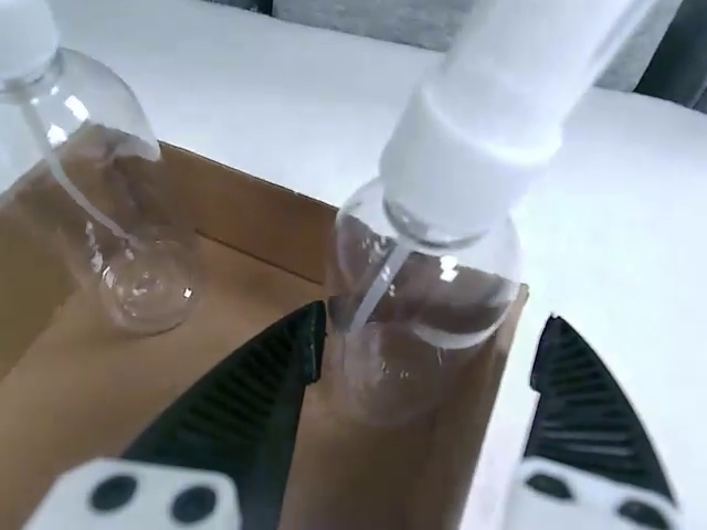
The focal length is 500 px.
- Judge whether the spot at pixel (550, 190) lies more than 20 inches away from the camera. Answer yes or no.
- no
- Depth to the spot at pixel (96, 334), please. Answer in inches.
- The camera is 7.1 inches from the spot at pixel (96, 334).
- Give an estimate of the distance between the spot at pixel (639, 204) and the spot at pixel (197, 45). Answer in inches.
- 9.3 inches or so.
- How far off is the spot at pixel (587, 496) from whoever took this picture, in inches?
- 2.9 inches, roughly.
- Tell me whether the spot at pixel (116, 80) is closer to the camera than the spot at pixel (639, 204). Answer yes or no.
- yes
